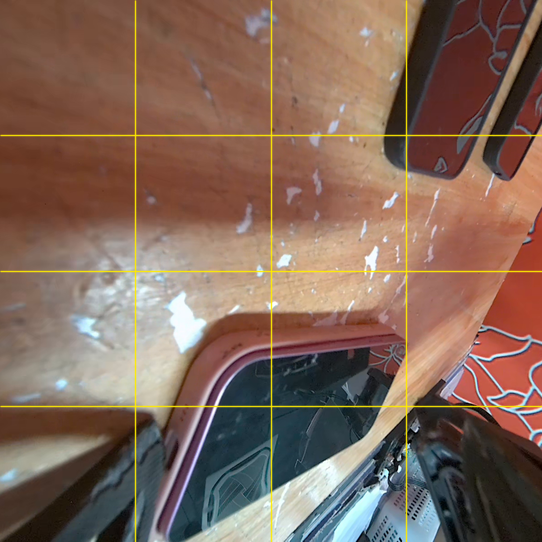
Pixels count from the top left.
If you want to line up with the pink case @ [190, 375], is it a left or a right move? left
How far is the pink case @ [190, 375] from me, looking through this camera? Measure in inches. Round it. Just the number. 4
